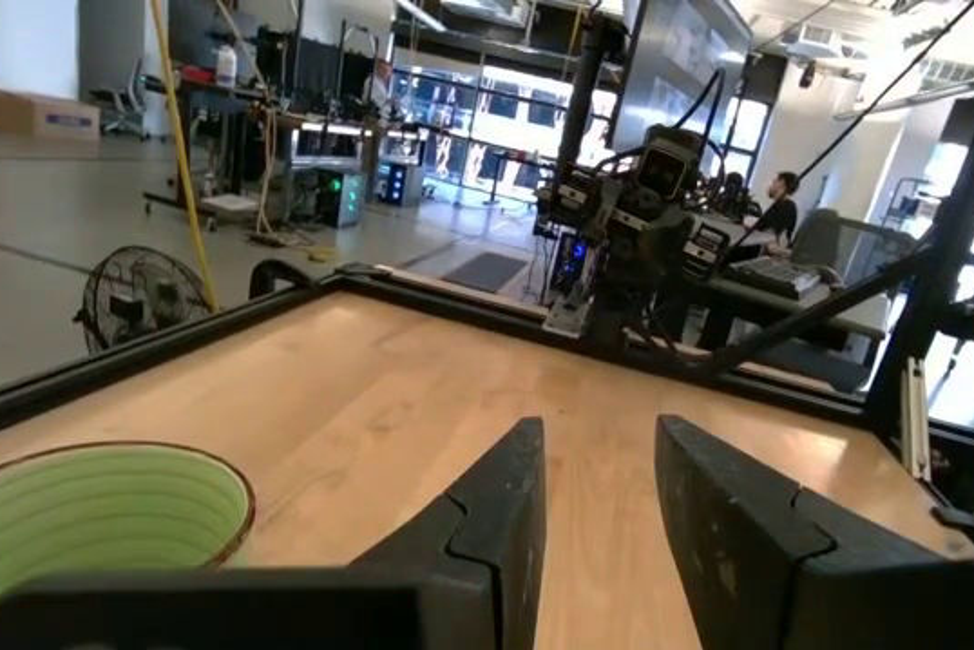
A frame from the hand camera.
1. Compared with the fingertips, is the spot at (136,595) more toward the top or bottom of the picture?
bottom
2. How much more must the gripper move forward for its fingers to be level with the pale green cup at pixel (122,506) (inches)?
3 in
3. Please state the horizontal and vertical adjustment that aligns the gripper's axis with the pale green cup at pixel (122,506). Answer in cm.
17 cm left / 8 cm down
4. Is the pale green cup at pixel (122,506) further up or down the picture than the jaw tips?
down
